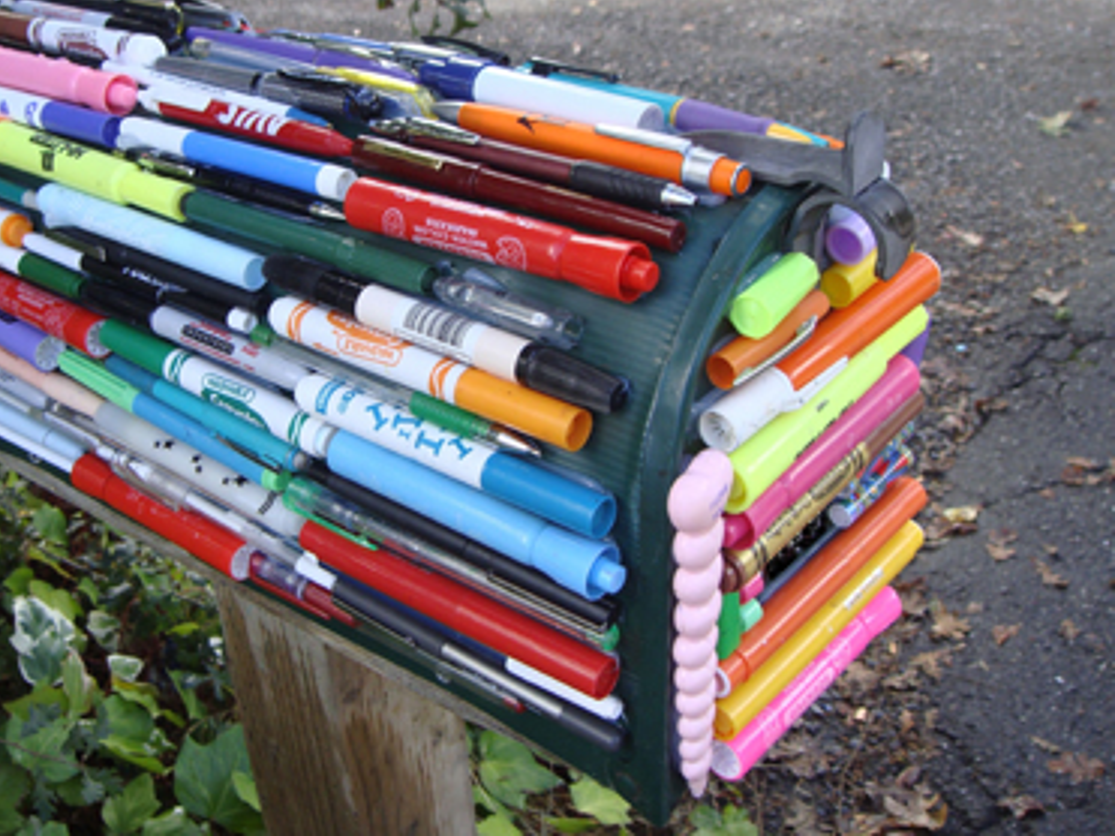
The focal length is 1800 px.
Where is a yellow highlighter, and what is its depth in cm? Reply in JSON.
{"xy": [815, 633], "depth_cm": 60.1}
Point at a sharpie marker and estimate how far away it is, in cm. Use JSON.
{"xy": [452, 335], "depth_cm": 56.7}
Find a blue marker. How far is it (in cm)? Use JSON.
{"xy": [461, 458], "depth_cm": 56.9}
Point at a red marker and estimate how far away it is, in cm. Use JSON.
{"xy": [467, 611], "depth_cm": 58.9}
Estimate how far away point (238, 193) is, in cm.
63.9
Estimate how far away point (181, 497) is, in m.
0.70
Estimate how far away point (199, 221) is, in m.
0.64
